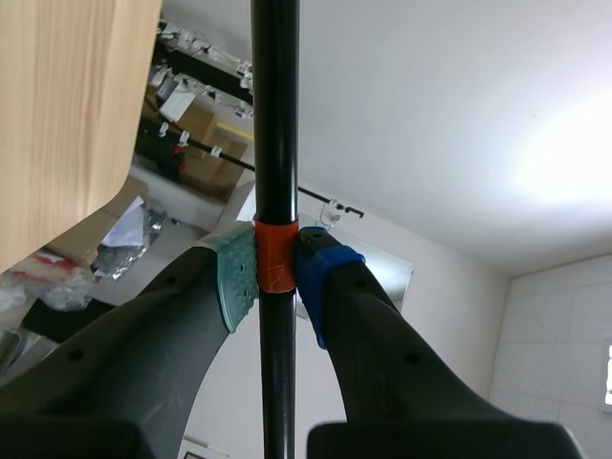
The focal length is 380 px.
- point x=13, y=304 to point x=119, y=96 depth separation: 130 centimeters
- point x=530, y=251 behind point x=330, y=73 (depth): 60 centimeters
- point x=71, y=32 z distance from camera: 26 centimeters
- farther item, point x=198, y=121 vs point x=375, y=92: Point x=198, y=121
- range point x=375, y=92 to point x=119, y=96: 138 centimeters
